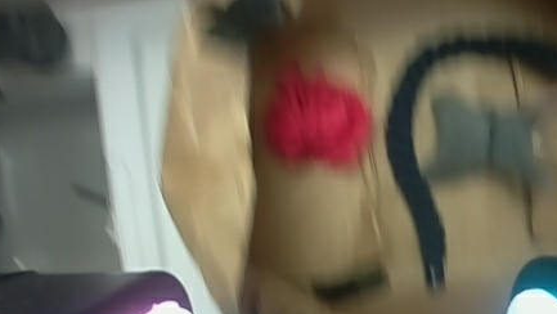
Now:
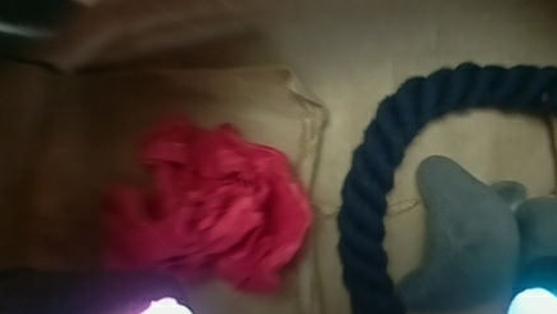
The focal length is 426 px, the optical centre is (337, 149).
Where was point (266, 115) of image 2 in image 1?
[339, 60]
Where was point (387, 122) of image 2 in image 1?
[411, 65]
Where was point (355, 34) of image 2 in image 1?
[388, 14]
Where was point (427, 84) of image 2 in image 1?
[434, 41]
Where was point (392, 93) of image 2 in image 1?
[413, 45]
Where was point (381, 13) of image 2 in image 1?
[403, 0]
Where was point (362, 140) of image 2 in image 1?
[395, 75]
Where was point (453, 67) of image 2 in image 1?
[449, 29]
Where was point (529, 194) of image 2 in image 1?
[500, 106]
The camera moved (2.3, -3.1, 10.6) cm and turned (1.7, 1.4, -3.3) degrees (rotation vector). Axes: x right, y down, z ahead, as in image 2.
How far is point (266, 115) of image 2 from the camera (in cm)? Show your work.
Same point in image 1: (339, 60)
Lens distortion: small
Corrected for the turn = (339, 60) rotated by (-1.7, -1.4, 3.3) degrees = (333, 73)
Shift in x = 333 − 266 = 67 px
Pixels from centre = 333 − 337 = -4 px
Depth = (focal length × move right − pixels from centre × move ahead) ÷ shift = (426 × 2.3 − (-4) × 10.6) ÷ 67 = (979.8 − (-42.4)) ÷ 67 = 1022.2 ÷ 67 = 15.3 cm
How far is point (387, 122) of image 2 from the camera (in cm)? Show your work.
Same point in image 1: (411, 65)
Lens distortion: small
Corrected for the turn = (411, 65) rotated by (-1.7, -1.4, 3.3) degrees = (404, 82)
Shift in y = 82 − 122 = -40 px
Pixels from centre = 82 − 149 = -67 px
Depth = (focal length × move down − pixels from centre × move ahead) ÷ shift = (426 × (-3.1) − (-67) × 10.6) ÷ (-40) = (-1320.6 − (-710.2)) ÷ (-40) = -610.4 ÷ (-40) = 15.3 cm
